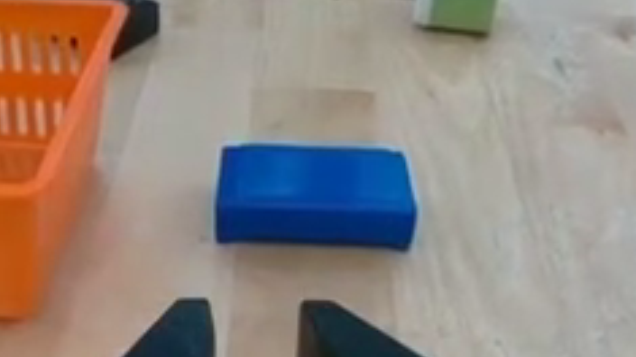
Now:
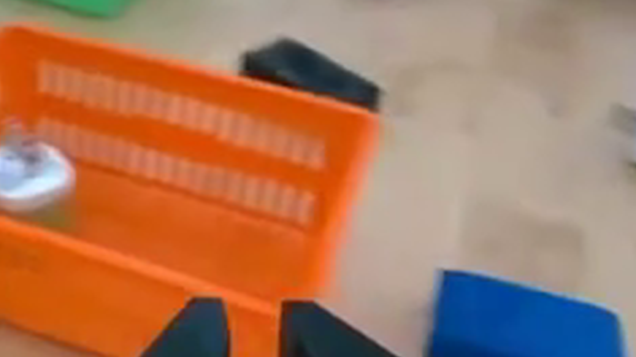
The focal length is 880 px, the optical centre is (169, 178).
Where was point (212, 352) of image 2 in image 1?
on the gripper
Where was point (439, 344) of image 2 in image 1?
[226, 217]
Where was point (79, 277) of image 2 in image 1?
out of view
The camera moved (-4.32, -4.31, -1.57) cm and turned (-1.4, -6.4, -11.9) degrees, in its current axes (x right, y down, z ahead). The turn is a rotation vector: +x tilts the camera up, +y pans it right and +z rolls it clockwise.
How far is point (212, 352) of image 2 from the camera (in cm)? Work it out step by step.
Match in image 1: it moves with the camera, so can't triangulate
Estimated depth ≈ 8.8 cm
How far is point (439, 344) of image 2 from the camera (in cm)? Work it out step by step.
Match in image 1: (226, 217)
Lens distortion: small
With the camera's turn undone = (226, 217) rotated by (1.4, 6.4, 11.9) degrees = (318, 217)
Parallax in y = 217 - 344 = -127 px
Pixels from centre = 217 - 178 = 39 px
Depth = (focal length · move down - pixels from centre · move ahead) / parallax = (880 · (-4.31) - 39 · (-1.57)) / (-127) = (-3792.8 - (-61.23)) / (-127) = -3731.57 / (-127) = 29.4 cm
